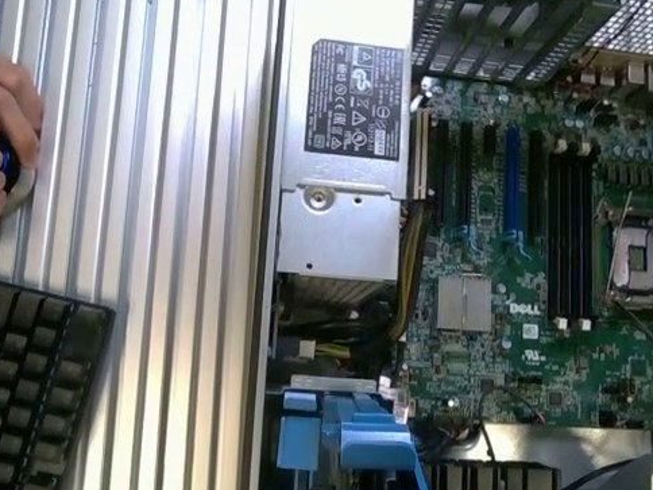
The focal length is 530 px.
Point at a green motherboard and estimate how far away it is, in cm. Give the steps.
Location: (565, 251)
Edges: (567, 426), (582, 91)
Apparent span = sqrt((582 - 567)^2 + (426 - 91)^2) = 335 px
Physical span ≈ 28.5 cm
Distance from the camera = focal length * physical span / apparent span = 530 * 28.5 / 335 = 45.1 cm
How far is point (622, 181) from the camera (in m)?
0.451
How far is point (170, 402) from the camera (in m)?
0.418
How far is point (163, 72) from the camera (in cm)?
44.4
